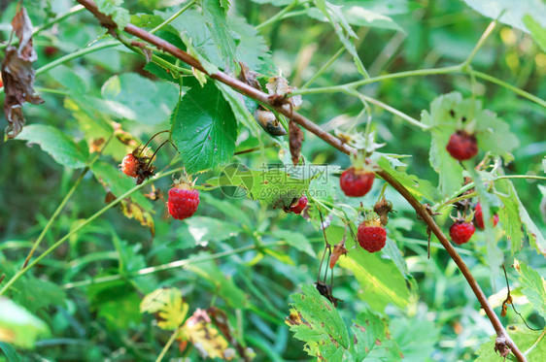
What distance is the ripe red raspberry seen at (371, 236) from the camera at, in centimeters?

34.0 centimeters

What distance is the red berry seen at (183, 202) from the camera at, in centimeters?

34.8 centimeters

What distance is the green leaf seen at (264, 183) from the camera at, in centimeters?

34.0 centimeters

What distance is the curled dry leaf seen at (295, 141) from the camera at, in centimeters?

29.6 centimeters

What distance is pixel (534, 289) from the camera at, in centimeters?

37.6 centimeters

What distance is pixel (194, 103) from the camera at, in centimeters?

35.3 centimeters

